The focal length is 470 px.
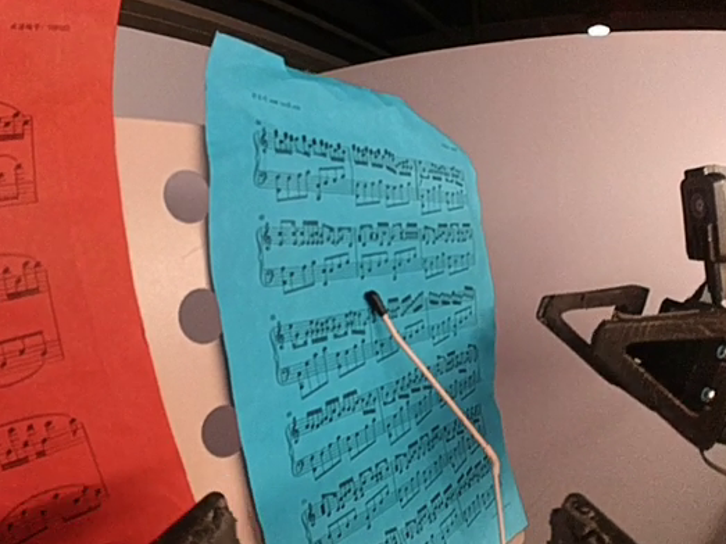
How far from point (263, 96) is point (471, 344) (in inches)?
7.74

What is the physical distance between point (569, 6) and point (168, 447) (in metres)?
3.43

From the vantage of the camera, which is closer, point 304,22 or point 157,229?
point 157,229

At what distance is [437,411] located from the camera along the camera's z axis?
0.26 m

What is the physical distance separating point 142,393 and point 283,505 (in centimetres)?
7.5

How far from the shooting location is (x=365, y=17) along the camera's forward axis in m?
2.89

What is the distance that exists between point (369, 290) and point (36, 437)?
157mm

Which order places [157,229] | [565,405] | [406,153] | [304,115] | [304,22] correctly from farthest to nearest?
[304,22] > [565,405] > [406,153] > [304,115] > [157,229]

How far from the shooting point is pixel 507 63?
611 millimetres

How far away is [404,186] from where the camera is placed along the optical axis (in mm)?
250

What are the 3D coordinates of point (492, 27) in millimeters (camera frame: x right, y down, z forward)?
(951, -1856, 3107)

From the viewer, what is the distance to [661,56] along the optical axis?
19.24 inches

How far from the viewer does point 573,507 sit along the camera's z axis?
0.268ft

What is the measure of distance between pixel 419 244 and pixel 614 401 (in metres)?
0.49

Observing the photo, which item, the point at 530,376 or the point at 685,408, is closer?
the point at 685,408

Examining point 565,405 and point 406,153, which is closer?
point 406,153

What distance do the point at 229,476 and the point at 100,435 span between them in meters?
0.05

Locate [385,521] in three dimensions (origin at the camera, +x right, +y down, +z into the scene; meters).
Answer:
(0.010, 0.123, 0.209)

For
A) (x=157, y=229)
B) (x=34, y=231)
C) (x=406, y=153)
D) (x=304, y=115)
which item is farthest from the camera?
(x=406, y=153)

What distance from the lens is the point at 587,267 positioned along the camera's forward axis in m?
0.58

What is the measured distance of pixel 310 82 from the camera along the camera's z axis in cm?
20.0

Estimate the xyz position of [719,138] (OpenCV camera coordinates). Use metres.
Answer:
(0.455, -0.176, 0.461)

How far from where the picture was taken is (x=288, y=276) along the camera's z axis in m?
0.19
